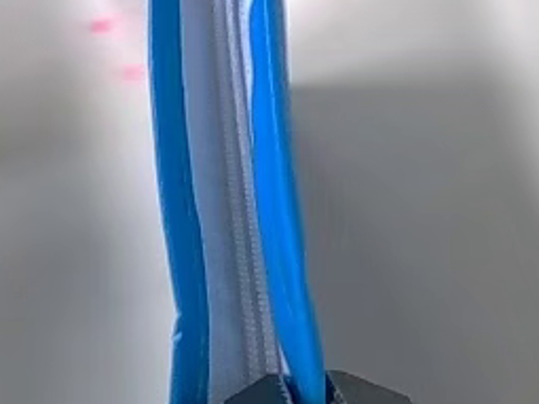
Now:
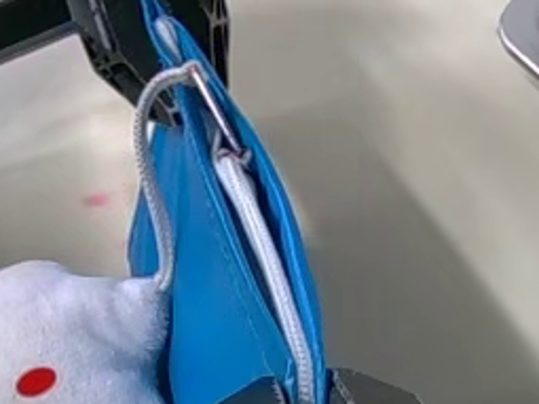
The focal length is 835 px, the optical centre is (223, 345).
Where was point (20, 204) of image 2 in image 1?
[26, 28]
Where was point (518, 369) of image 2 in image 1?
[503, 195]
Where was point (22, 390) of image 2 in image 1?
moved
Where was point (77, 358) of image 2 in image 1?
moved
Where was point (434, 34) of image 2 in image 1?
out of view
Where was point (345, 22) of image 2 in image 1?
out of view
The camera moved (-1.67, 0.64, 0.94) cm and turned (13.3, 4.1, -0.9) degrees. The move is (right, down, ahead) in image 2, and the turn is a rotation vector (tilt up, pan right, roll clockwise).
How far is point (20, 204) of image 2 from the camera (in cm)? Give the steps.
Same point in image 1: (26, 28)
Lens distortion: small
With the camera's turn undone = (26, 28) rotated by (-13.3, -4.1, 0.9) degrees = (-22, 228)
Disparity in x = -22 - 20 = -42 px
Pixels from centre = -22 - 223 = -245 px
Depth = (focal length * move right - pixels from centre * move ahead) / disparity = (835 * (-1.67) - (-245) * 0.94) / (-42) = (-1394.45 - (-230.3)) / (-42) = -1164.15 / (-42) = 27.7 cm
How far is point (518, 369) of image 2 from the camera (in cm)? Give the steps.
Same point in image 1: (503, 195)
Lens distortion: small
With the camera's turn undone = (503, 195) rotated by (-13.3, -4.1, 0.9) degrees = (435, 395)
Disparity in x = 435 - 518 = -83 px
Pixels from centre = 435 - 223 = 212 px
Depth = (focal length * move right - pixels from centre * move ahead) / disparity = (835 * (-1.67) - 212 * 0.94) / (-83) = (-1394.45 - 199.28) / (-83) = -1593.73 / (-83) = 19.2 cm
